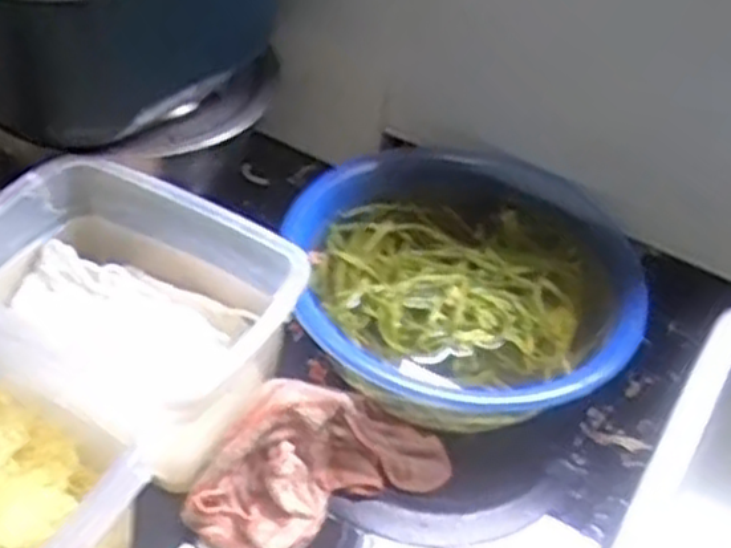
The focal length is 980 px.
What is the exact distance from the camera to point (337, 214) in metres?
0.901

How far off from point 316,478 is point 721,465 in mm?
326

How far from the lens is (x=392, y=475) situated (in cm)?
78.9

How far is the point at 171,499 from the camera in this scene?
744mm

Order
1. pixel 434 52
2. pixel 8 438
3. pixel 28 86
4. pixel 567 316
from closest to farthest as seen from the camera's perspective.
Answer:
pixel 8 438 < pixel 28 86 < pixel 567 316 < pixel 434 52

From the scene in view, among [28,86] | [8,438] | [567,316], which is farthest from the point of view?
[567,316]

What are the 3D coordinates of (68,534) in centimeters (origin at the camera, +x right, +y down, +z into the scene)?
(-18.2, 15.9, 59.2)

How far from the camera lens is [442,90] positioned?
96.8 cm

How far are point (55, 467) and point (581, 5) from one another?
22.27 inches

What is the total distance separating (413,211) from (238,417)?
272 mm

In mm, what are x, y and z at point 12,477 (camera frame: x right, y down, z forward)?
(-247, 142, 676)

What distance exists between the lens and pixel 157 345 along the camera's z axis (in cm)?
78.9

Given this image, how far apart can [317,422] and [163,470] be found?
124 millimetres

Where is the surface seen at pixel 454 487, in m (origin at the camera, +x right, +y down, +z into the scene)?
(0.077, 0.186, 0.849)

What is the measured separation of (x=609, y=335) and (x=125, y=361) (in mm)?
394

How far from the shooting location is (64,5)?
2.374 feet

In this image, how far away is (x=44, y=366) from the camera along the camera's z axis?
2.420ft

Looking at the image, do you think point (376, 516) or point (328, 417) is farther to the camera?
point (376, 516)

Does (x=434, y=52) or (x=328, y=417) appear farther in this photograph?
(x=434, y=52)

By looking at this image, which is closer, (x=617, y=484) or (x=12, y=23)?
(x=12, y=23)

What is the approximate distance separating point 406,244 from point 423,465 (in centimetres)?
20.8

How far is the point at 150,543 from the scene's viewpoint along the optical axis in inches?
28.82

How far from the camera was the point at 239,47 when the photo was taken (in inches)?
34.55
